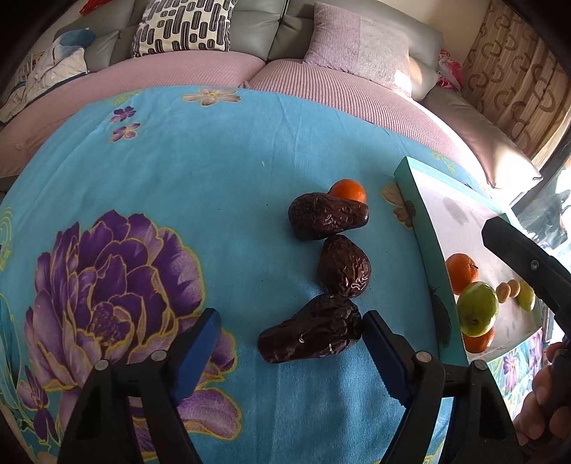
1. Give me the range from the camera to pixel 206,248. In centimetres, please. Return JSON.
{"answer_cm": 13.7}
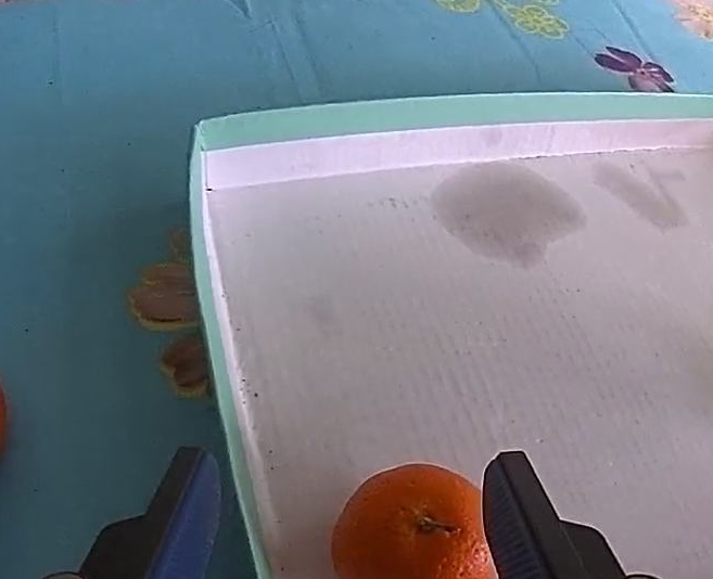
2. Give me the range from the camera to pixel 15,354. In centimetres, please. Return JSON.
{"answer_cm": 18.9}
